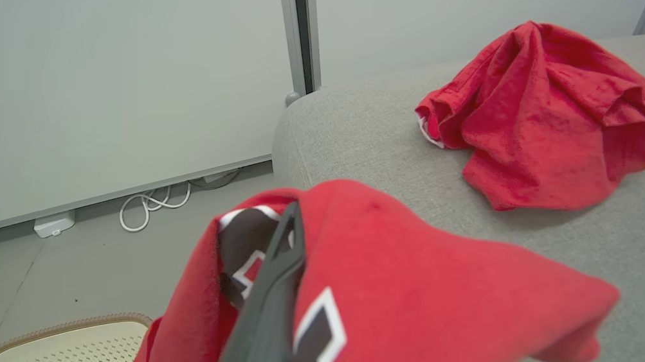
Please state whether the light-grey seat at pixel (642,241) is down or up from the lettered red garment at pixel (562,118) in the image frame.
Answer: down
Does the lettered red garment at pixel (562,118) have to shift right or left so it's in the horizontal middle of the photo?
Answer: left
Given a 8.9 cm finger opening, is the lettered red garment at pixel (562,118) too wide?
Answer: Yes.
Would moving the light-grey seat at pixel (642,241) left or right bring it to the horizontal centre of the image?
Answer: left
